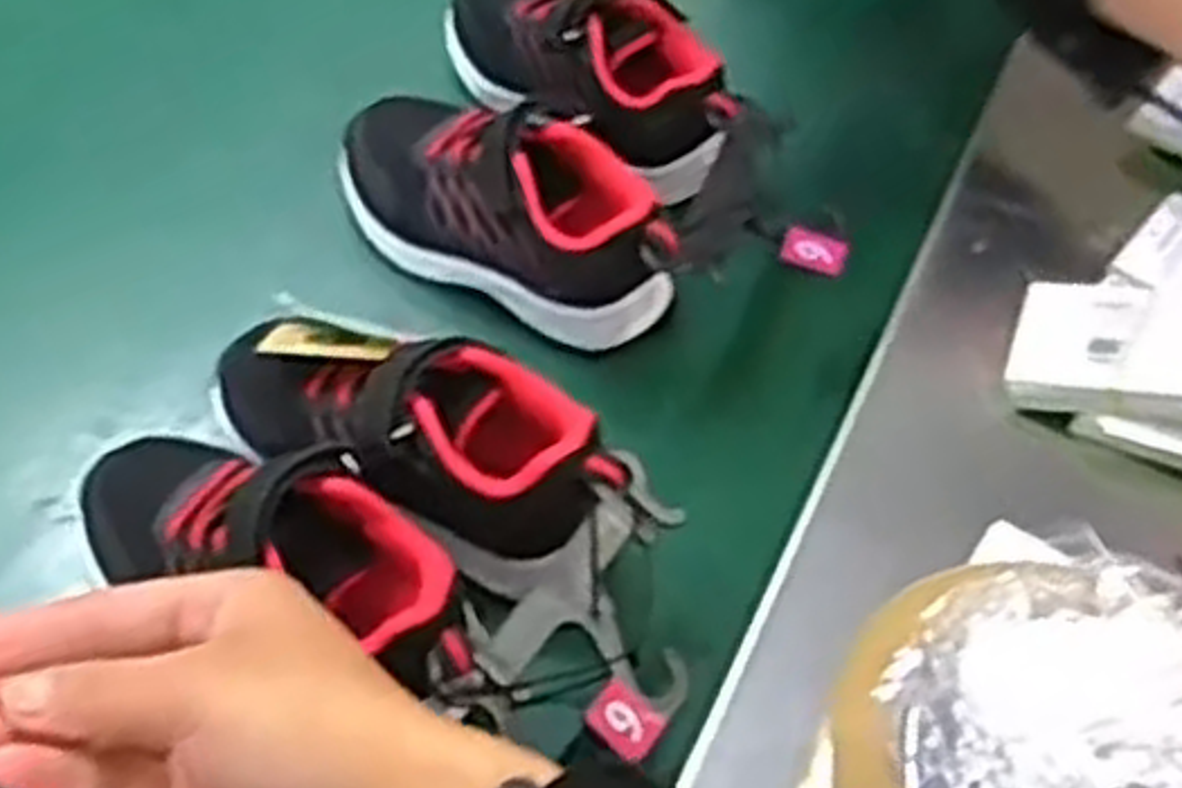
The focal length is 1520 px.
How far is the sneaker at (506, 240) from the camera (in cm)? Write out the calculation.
Opposite edges: (340, 139), (676, 293)
Physical size across the view ≈ 15.0 cm
Size in the image = √((676 - 340)² + (293 - 139)²) = 370 px
Depth = focal length · physical size / size in the image = 1520 · 15.0 / 370 = 61.6 cm
